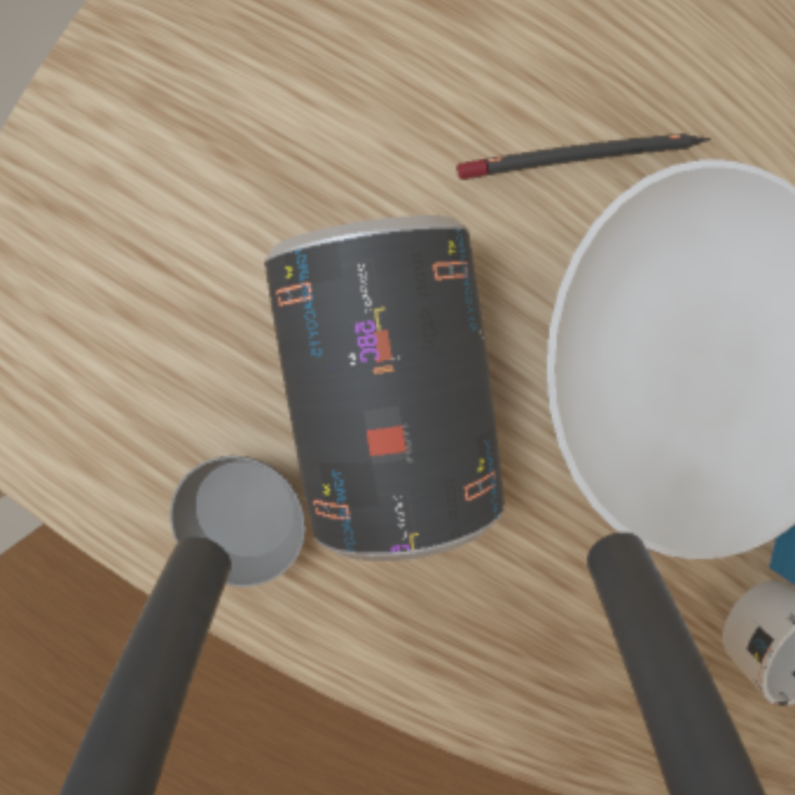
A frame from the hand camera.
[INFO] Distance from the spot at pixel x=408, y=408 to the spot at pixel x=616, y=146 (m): 0.157
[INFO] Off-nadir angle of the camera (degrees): 9
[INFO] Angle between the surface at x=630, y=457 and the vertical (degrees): 55
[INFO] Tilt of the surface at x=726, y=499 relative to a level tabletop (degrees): 45
